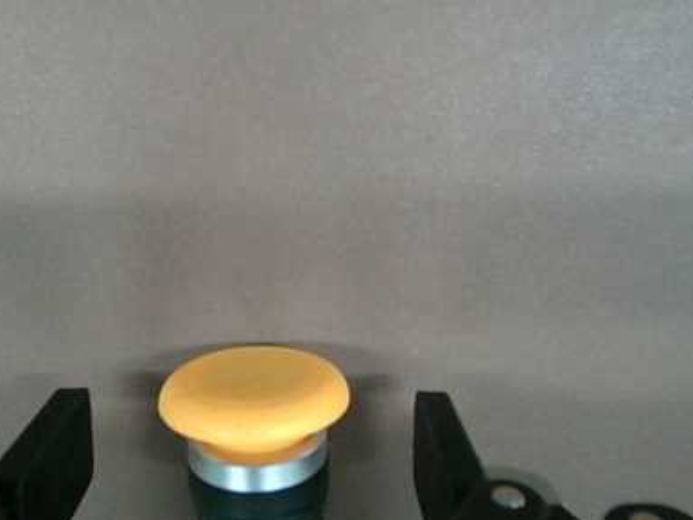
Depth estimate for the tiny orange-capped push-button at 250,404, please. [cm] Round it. about 13 cm
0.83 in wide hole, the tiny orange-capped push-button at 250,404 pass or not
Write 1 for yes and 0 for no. 0
